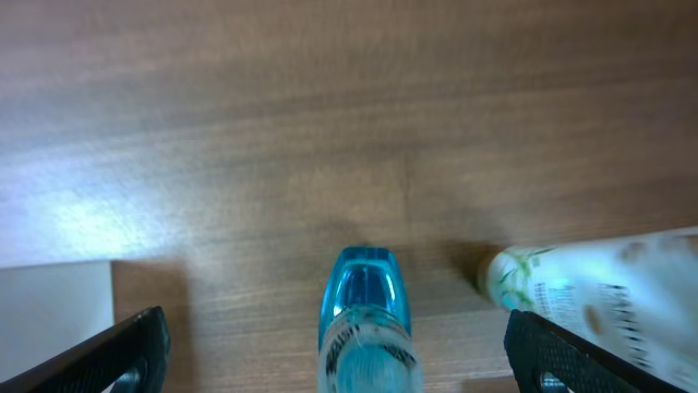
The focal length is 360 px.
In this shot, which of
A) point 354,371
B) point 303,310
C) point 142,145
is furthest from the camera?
point 142,145

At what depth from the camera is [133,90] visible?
30.4 centimetres

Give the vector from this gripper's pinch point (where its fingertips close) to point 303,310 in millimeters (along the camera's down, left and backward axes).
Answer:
(55, 32, -180)

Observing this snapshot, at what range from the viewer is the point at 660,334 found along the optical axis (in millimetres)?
123

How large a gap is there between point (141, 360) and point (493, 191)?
0.266m

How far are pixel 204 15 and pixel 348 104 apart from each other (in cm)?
15.3

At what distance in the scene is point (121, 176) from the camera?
29.3 cm

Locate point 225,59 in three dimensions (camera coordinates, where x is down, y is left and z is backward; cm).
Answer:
(-11.8, 10.5, -30.6)

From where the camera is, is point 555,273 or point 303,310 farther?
point 303,310

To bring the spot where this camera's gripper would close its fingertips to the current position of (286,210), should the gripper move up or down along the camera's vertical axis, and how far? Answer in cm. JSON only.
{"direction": "up", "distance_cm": 2.3}

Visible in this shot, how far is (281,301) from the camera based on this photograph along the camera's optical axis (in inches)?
10.88

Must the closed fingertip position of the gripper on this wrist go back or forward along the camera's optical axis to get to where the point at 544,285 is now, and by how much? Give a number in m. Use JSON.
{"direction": "forward", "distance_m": 0.086}

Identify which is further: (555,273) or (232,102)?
(232,102)

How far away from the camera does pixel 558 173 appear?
28.5cm

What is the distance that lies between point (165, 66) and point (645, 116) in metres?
0.409

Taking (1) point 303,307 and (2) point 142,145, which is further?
(2) point 142,145

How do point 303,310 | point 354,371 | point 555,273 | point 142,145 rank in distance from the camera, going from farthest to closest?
point 142,145
point 303,310
point 555,273
point 354,371

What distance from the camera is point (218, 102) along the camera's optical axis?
0.300 metres

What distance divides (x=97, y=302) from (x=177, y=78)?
7.67 inches

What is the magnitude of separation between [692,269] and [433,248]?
175mm

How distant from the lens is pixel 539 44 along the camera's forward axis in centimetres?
30.1

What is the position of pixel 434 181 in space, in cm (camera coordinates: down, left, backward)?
(-1.1, -7.2, -28.7)

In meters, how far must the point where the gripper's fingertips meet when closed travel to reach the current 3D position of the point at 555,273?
0.129

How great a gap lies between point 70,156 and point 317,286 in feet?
0.776

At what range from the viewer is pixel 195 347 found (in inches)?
10.75

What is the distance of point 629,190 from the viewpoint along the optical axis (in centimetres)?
28.2

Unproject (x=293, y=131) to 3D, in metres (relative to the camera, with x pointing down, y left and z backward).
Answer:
(-0.053, 0.043, -0.295)
